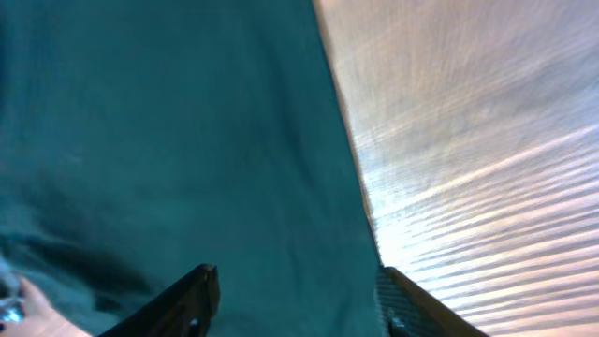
The spot at pixel [176, 258] vs the spot at pixel [475, 164]: is the first one farther from the camera?
=> yes
What is the Euclidean distance between the spot at pixel [124, 268] and the spot at pixel [381, 164]? (Unit: centimetres)
=> about 31.6cm
Can you measure the spot at pixel [475, 164] to the spot at pixel [176, 258]? (Unit: centimetres)
=> about 27.0cm
In this picture, how far from the camera is the spot at pixel [124, 268]? (Unit: centimetres)
=> about 34.4cm
Work out how far the spot at pixel [128, 212] is from the spot at pixel [505, 120]. (Unit: centimetres)
=> about 32.1cm
